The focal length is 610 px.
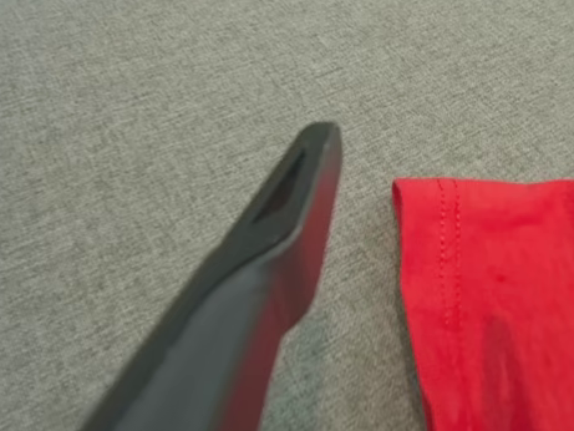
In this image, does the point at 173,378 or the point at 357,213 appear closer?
the point at 173,378

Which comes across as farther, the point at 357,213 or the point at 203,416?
the point at 357,213

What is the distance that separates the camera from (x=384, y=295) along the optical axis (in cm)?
15.1

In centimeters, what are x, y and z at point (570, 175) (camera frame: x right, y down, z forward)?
(8.3, -1.1, 16.8)

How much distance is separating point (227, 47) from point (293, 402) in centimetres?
11.3

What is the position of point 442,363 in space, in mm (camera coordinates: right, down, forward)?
(34, 32, 134)

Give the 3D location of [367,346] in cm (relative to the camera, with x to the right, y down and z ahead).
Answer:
(1.9, 3.0, 14.5)

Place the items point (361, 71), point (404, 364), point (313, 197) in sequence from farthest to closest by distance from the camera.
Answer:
point (361, 71) > point (404, 364) > point (313, 197)

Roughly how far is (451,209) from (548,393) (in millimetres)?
48

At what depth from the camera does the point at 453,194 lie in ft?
0.504

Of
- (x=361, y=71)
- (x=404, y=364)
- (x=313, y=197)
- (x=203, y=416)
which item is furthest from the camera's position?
(x=361, y=71)

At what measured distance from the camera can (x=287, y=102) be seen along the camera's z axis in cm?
18.4

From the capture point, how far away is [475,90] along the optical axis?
18.7 cm

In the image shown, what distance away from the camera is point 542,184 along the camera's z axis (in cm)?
15.8

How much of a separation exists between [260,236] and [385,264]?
0.074 meters

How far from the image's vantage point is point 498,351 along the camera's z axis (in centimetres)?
13.7

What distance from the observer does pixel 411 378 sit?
0.141 meters

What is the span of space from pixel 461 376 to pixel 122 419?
0.085 meters

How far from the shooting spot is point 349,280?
0.503 feet

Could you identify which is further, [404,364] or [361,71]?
[361,71]

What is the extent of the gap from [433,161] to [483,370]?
62 mm

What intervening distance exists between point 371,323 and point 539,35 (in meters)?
0.126

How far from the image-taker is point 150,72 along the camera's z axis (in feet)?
0.633
